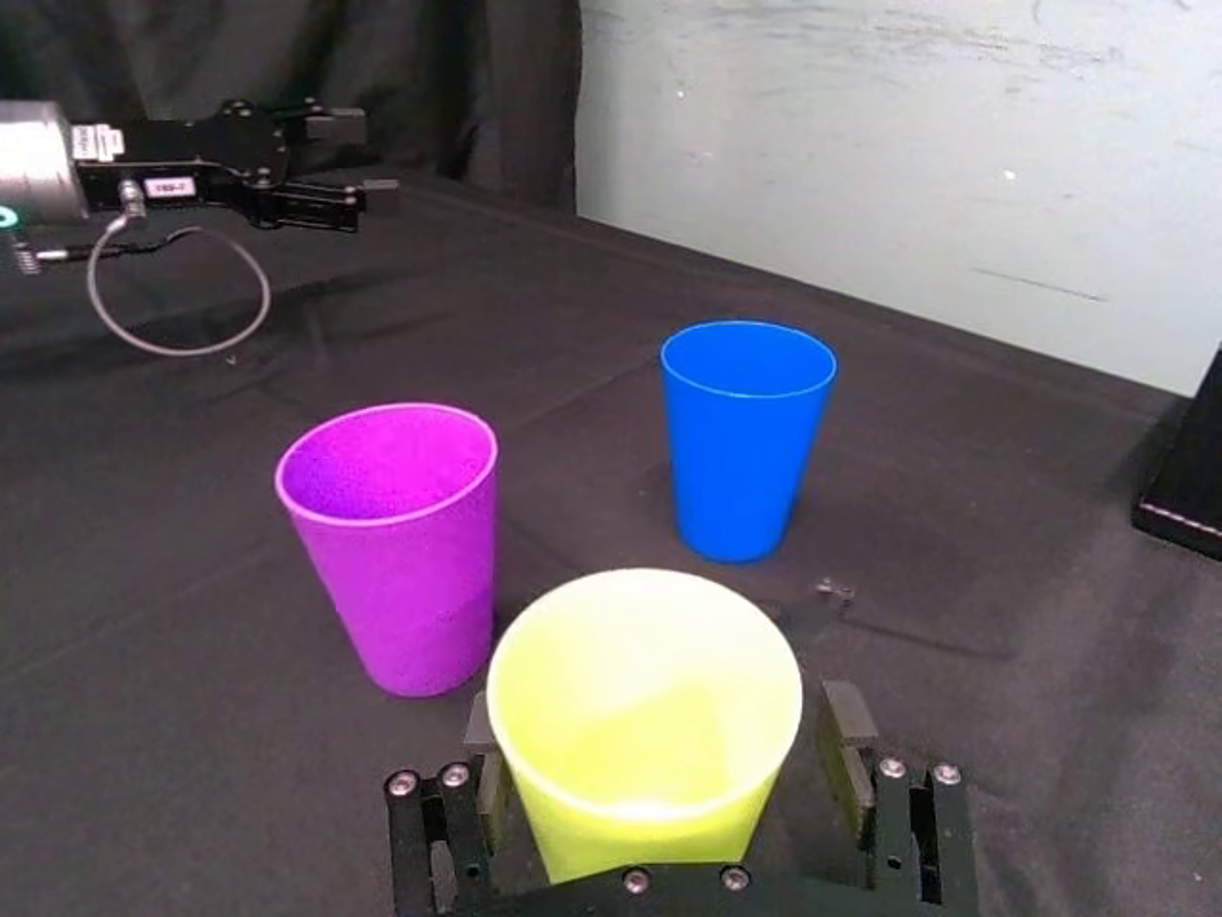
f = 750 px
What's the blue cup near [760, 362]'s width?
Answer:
52 millimetres.
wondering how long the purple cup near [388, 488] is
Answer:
93 millimetres.
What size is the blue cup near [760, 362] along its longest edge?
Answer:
96 millimetres.
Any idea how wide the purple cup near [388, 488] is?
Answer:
53 millimetres.
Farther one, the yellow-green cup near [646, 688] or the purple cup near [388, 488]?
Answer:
The purple cup.
